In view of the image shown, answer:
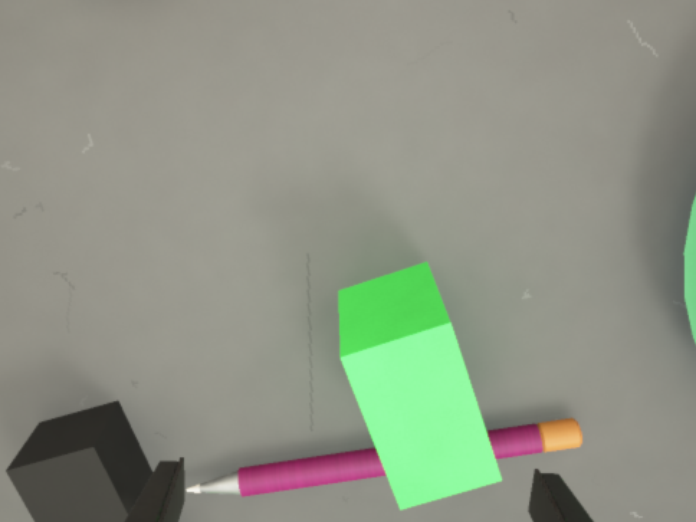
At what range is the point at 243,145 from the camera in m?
0.199

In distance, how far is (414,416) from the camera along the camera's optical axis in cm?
18.2

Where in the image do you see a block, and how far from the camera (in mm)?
(413, 387), 179 mm

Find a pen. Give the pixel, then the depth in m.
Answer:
(371,463), 0.229 m

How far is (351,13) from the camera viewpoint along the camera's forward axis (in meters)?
0.187

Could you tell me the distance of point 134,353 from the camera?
8.73 inches

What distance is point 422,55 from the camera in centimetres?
19.1

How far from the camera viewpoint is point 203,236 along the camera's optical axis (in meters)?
0.208

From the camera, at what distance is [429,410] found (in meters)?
0.181

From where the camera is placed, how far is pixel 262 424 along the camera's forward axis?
233 mm

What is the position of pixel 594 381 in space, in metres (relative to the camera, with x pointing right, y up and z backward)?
(0.082, -0.040, -0.230)
